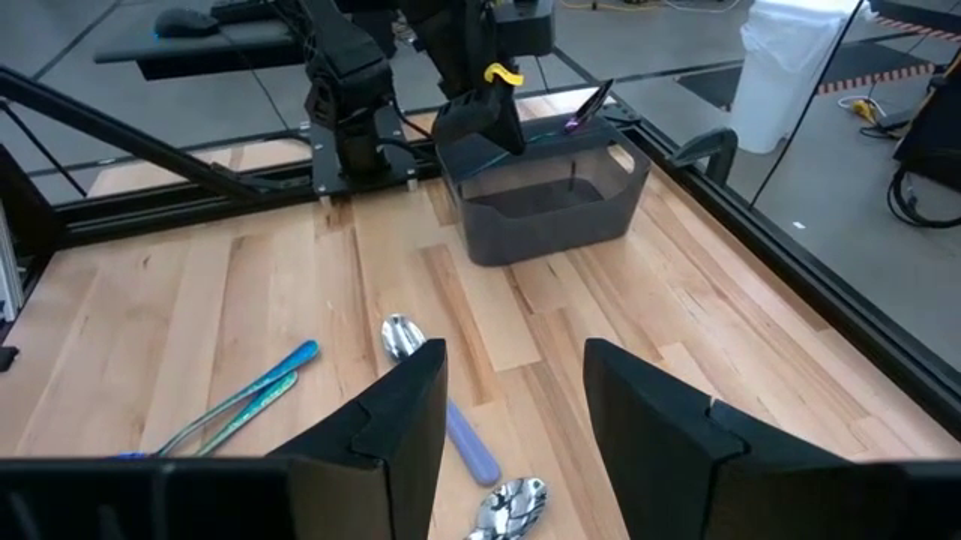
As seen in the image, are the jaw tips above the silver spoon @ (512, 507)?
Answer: yes
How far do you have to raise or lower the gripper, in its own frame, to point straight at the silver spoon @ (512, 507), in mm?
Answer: 190 down
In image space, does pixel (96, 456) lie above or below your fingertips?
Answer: below
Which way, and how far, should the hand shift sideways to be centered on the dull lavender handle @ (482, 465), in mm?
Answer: 7 to the left
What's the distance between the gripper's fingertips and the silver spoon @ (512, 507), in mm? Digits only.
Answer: 235
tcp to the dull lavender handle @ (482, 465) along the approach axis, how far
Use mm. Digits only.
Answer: 174
